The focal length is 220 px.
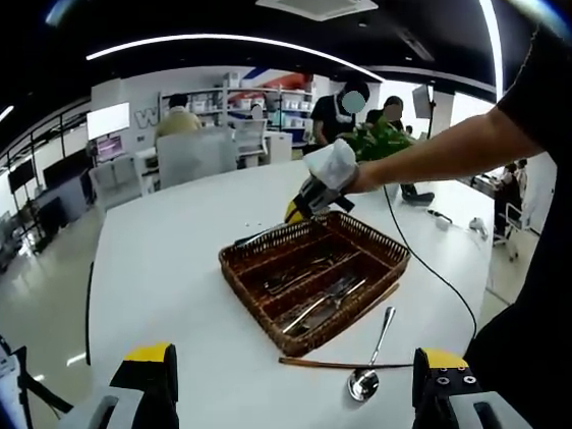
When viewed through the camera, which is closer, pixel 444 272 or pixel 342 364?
pixel 342 364

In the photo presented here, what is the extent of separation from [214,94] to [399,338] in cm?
513.0

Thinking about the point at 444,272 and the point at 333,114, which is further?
the point at 333,114

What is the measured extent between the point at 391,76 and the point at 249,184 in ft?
18.308

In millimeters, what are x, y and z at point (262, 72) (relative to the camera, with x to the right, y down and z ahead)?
(-619, -3467, 4386)

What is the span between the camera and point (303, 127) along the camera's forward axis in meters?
5.243

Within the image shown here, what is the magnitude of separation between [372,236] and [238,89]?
4916 mm

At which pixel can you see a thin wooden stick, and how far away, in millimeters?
[326, 365], 249 millimeters

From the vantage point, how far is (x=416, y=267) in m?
0.446

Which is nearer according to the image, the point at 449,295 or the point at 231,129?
the point at 449,295

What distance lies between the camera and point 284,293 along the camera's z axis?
0.327 metres

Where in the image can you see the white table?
(164, 286)

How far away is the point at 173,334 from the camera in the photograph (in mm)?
278

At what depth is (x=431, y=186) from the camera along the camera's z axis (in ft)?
3.664

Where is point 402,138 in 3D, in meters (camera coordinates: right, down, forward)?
(0.431, -0.305, 0.695)

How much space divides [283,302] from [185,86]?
4976mm

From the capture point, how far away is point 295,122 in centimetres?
526.9

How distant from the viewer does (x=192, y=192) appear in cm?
86.6

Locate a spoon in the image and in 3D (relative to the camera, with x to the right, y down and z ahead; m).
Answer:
(363, 386), at (0.096, 0.212, 0.192)

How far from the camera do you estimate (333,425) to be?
0.168m
